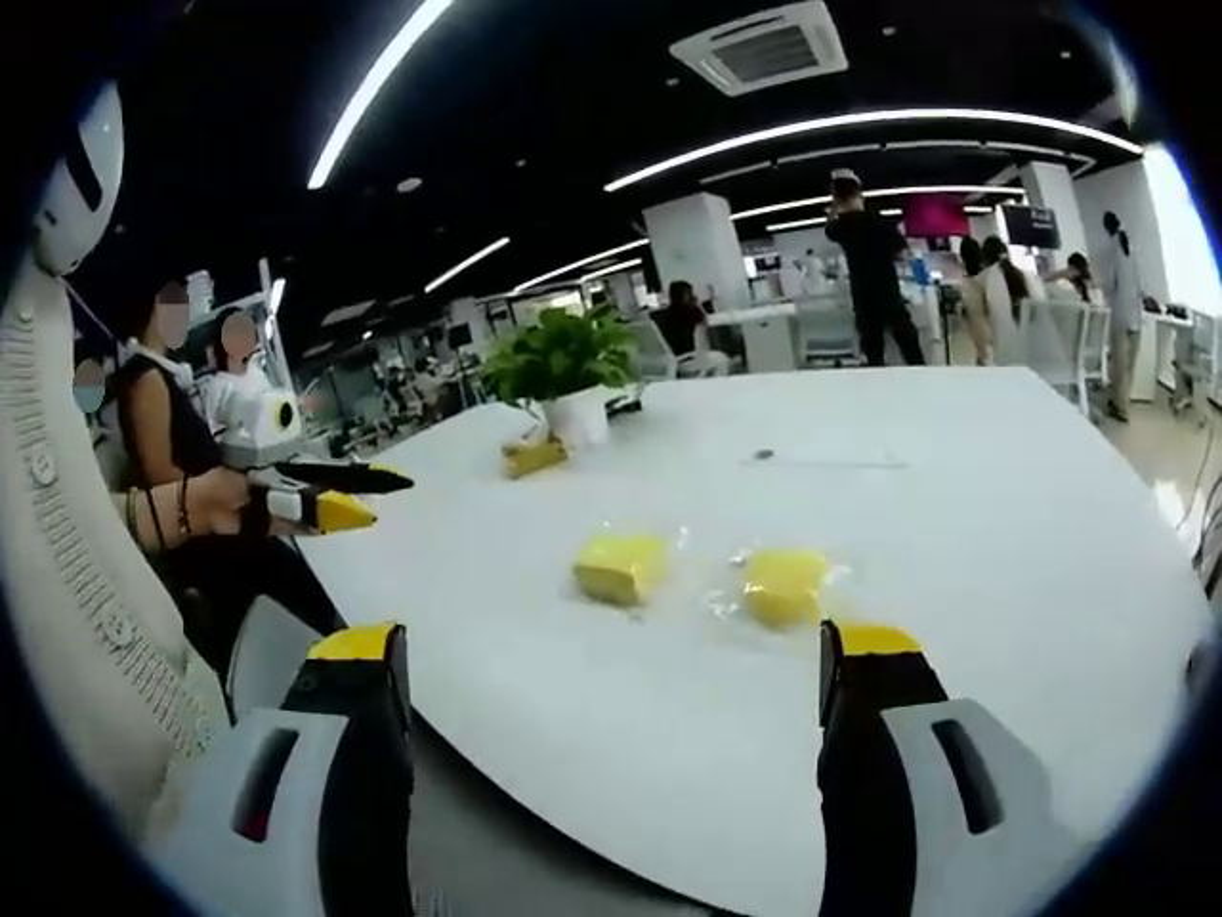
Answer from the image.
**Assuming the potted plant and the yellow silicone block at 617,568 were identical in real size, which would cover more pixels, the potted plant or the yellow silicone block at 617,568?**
the yellow silicone block

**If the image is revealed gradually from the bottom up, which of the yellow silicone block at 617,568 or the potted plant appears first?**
the yellow silicone block

